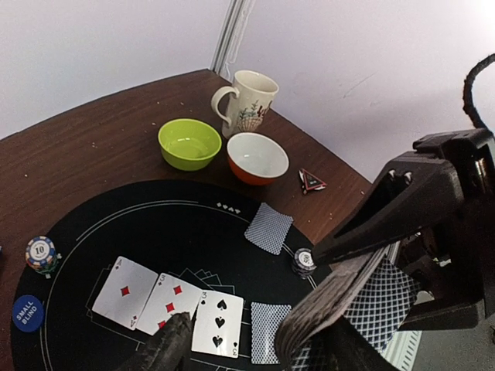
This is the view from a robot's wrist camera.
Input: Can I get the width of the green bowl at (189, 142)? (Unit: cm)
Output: 10.9
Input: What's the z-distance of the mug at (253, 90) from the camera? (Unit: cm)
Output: 45.3
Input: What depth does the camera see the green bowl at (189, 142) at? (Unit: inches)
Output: 19.0
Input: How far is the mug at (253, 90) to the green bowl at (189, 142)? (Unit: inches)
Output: 6.1
